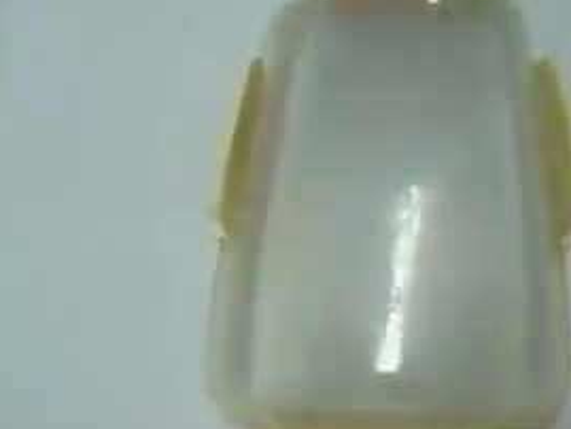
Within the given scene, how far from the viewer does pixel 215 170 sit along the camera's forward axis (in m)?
0.17

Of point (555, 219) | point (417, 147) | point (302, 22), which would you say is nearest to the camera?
point (555, 219)

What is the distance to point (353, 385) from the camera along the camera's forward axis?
122 millimetres

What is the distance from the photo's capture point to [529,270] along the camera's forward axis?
4.86 inches

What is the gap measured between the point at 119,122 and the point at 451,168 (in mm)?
148

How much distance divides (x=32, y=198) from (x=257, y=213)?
124 mm

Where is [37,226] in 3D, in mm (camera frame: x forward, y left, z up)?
(190, 119, -4)

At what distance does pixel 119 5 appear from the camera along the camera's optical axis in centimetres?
24.8

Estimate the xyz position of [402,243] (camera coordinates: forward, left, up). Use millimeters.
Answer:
(140, -37, -9)

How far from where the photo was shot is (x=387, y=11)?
18.8 cm

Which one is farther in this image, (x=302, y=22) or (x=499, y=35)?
(x=302, y=22)

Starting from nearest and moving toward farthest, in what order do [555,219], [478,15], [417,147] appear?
[555,219], [417,147], [478,15]

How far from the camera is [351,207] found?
0.15 m

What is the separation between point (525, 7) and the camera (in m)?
0.17

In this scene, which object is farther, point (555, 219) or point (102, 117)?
point (102, 117)

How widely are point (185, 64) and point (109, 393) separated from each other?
146mm

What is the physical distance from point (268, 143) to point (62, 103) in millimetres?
133

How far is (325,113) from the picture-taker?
17.0 centimetres

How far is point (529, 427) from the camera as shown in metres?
0.11

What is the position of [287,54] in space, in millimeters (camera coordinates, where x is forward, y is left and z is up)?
(189, 1, 70)

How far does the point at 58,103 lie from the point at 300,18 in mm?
138

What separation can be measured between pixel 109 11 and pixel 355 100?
181 mm

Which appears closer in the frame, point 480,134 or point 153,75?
point 480,134
